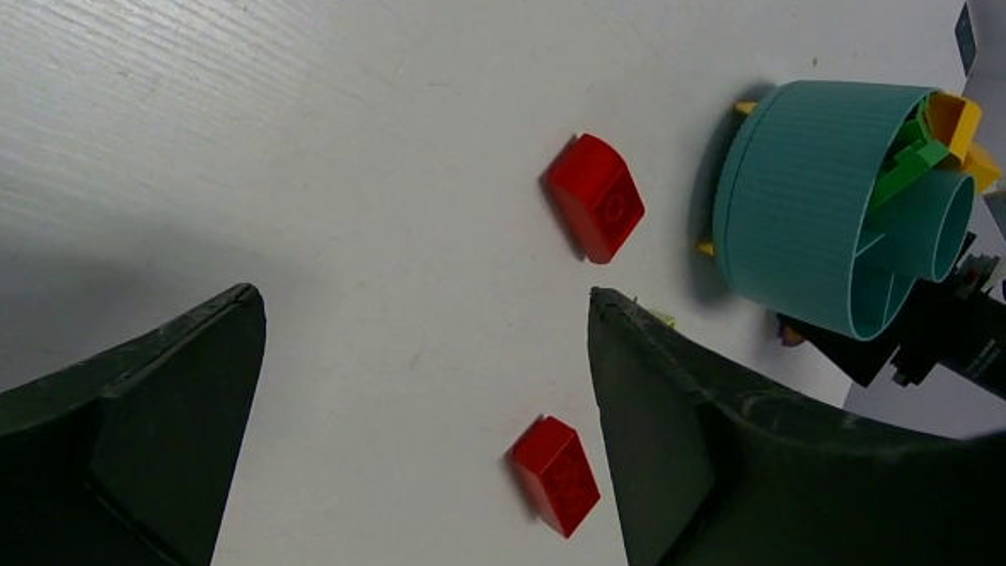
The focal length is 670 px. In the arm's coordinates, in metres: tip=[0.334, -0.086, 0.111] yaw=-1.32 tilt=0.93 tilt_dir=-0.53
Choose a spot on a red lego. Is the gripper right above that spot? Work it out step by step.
Red lego: at (549, 462)
Going straight down, the gripper lands at: (230, 218)
Offset right in the image ≈ 0.142 m
Offset up in the image ≈ -0.149 m
Image right, in the arm's axes = (cos(yaw), sin(yaw)) = (cos(-1.32), sin(-1.32)) = (0.248, -0.969)
Image up, in the arm's axes = (-sin(yaw), cos(yaw)) = (0.969, 0.248)
Move = offset right × image right + offset up × image up = 0.142 × (0.248, -0.969) + (-0.149) × (0.969, 0.248) = (-0.109, -0.175) m
New position = tip + move = (0.334, -0.086) + (-0.109, -0.175) = (0.225, -0.261) m
Length of the move = √((-0.109)² + (-0.175)²) = 0.206 m
Lined up (within 0.02 m)? 0.206 ≥ 0.02, so no
